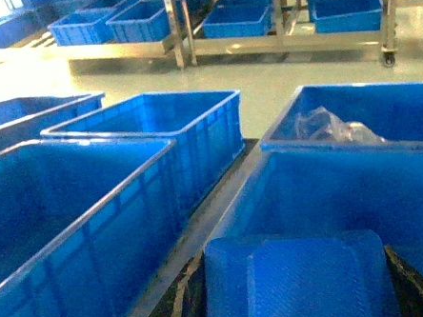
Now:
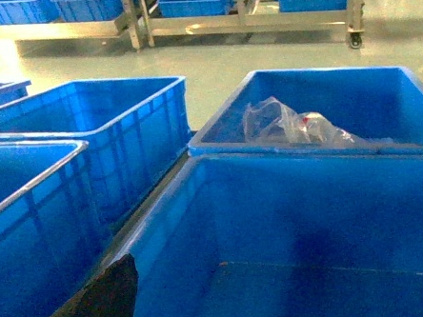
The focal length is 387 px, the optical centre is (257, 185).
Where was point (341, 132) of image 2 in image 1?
[380, 139]
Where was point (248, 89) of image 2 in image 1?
[297, 101]
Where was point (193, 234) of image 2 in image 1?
[267, 210]
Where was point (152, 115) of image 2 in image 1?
[216, 122]
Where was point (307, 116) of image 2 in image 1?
[350, 125]
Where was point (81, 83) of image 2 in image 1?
[148, 95]
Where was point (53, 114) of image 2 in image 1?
[127, 122]
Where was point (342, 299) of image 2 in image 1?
hidden
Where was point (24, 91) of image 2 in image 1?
[99, 103]
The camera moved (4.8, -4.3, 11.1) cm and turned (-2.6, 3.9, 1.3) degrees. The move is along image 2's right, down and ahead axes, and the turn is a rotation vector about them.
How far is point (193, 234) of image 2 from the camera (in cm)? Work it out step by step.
Match in image 1: (267, 210)
Lens distortion: small
Corrected for the turn = (267, 210) rotated by (2.6, -3.9, -1.3) degrees = (241, 192)
Parallax in x = 241 - 193 = 48 px
Pixels from centre = 241 - 257 = -16 px
Depth = (focal length * move right - pixels from centre * move ahead) / parallax = (387 * 4.8 - (-16) * 11.1) / 48 = (1857.6 - (-177.6)) / 48 = 2035.2 / 48 = 42.4 cm
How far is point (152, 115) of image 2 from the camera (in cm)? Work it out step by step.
Match in image 1: (216, 122)
Lens distortion: small
Corrected for the turn = (216, 122) rotated by (2.6, -3.9, -1.3) degrees = (187, 104)
Parallax in x = 187 - 152 = 35 px
Pixels from centre = 187 - 257 = -70 px
Depth = (focal length * move right - pixels from centre * move ahead) / parallax = (387 * 4.8 - (-70) * 11.1) / 35 = (1857.6 - (-777)) / 35 = 2634.6 / 35 = 75.3 cm
